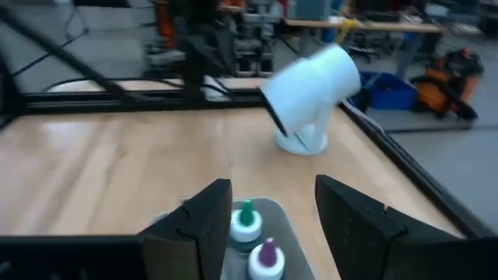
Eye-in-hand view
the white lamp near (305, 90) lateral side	right
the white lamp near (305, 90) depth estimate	0.396 meters
